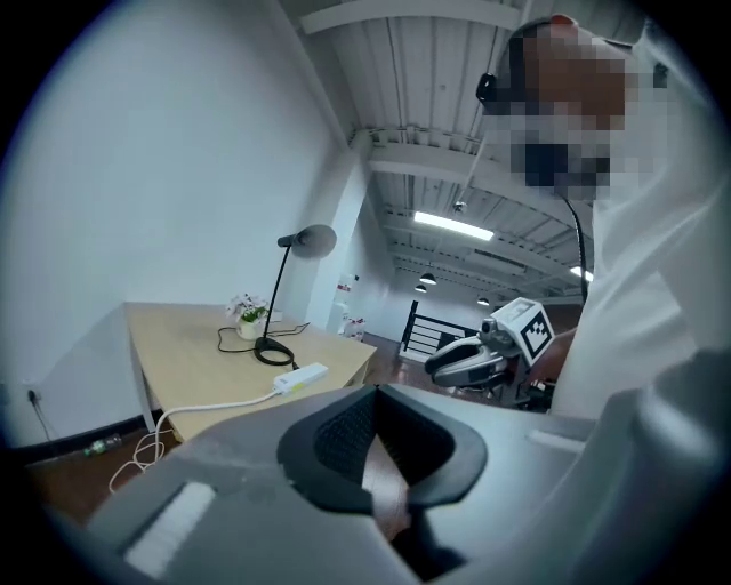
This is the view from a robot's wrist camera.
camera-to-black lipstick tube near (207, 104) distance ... Not in the image
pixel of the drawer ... Drawer not found
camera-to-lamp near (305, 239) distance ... 55.4 cm
